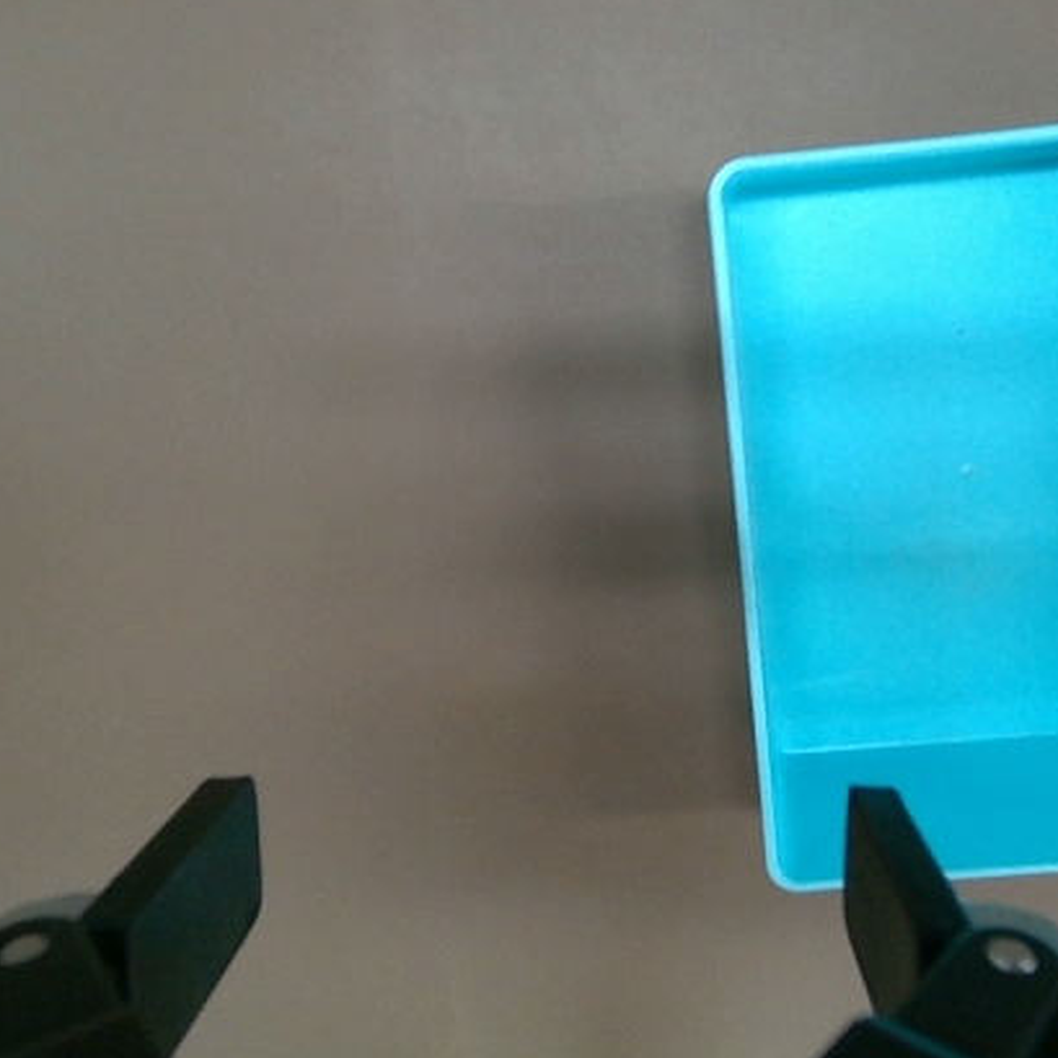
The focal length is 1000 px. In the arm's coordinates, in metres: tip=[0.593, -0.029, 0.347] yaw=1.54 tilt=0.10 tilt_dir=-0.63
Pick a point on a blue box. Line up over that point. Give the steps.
Blue box: at (1038, 366)
Where the gripper would land: (640, 426)
Gap right in the picture ≈ 0.194 m
Gap up in the picture ≈ 0.031 m
Picture right, in the arm's axes = (cos(yaw), sin(yaw)) = (cos(1.54), sin(1.54)) = (0.031, 1.000)
Picture up, in the arm's axes = (-sin(yaw), cos(yaw)) = (-1.000, 0.031)
Move = gap right × picture right + gap up × picture up = 0.194 × (0.031, 1.000) + 0.031 × (-1.000, 0.031) = (-0.025, 0.195) m
New position = tip + move = (0.593, -0.029) + (-0.025, 0.195) = (0.568, 0.166) m
Distance to move = √((-0.025)² + 0.195²) = 0.197 m
Lined up before the move (within 0.02 m)? 0.197 ≥ 0.02, so no
